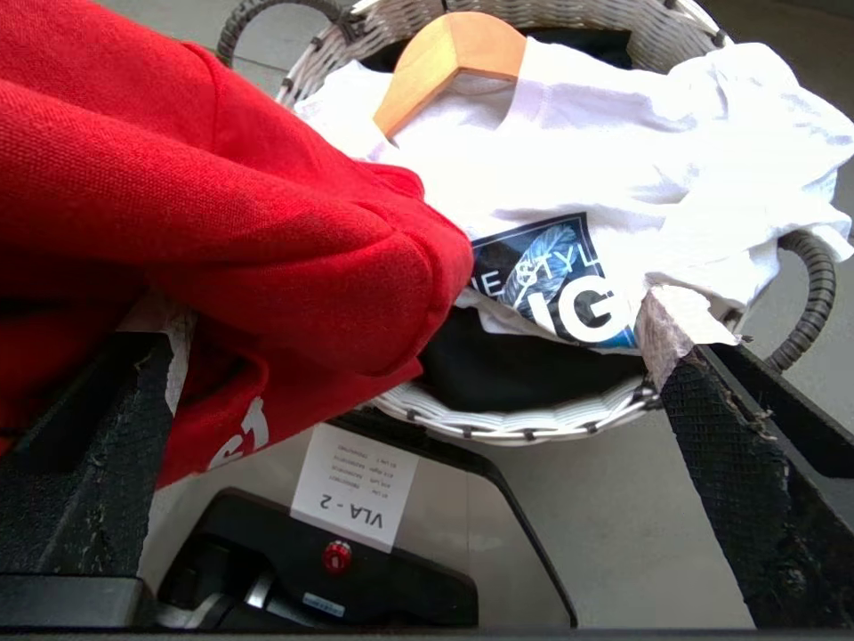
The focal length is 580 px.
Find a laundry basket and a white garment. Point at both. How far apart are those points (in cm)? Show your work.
Laundry basket: at (673, 28), depth ≈ 41.1 cm
White garment: at (622, 181), depth ≈ 39.5 cm
Difference across the image ≈ 12.2 cm
Depth difference = 41.1 - 39.5 = 1.6 cm
Distance = sqrt(difference across the image^2 + depth difference^2) = sqrt(12.2^2 + 1.6^2) = 12.3 cm
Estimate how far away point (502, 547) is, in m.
0.525
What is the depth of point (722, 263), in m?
0.363
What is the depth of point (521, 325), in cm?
43.1
